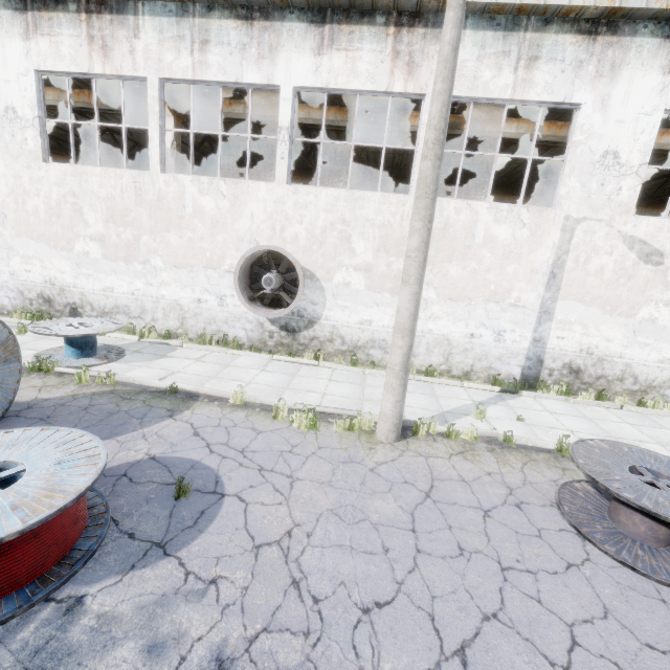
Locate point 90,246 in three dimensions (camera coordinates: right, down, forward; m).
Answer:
(-8.32, -3.01, 11.41)

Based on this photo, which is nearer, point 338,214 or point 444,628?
point 444,628

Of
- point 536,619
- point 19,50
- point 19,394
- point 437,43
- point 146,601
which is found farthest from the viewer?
point 19,50

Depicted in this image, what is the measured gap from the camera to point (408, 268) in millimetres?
5922

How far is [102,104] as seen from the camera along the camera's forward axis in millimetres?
13141

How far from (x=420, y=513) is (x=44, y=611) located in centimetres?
432

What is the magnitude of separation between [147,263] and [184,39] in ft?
21.7

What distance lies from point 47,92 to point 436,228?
52.9ft

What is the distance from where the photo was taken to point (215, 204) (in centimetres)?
1058

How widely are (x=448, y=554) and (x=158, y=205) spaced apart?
39.1ft

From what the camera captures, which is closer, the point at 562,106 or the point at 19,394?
the point at 19,394

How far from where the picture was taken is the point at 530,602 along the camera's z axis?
3.73m

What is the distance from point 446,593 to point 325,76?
11.7m

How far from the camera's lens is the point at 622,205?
9.22 m

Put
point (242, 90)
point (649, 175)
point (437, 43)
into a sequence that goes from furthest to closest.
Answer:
1. point (649, 175)
2. point (242, 90)
3. point (437, 43)

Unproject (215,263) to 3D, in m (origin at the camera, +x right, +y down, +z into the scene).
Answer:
(-3.94, -2.35, 11.00)

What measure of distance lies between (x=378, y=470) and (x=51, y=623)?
430 centimetres

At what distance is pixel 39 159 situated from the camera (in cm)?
1095

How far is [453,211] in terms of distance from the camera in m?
9.77

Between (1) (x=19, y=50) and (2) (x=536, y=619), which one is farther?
(1) (x=19, y=50)

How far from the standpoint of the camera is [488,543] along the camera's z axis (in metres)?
4.46

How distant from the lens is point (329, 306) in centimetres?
1085

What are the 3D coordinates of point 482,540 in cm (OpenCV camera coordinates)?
(198, 277, 451)
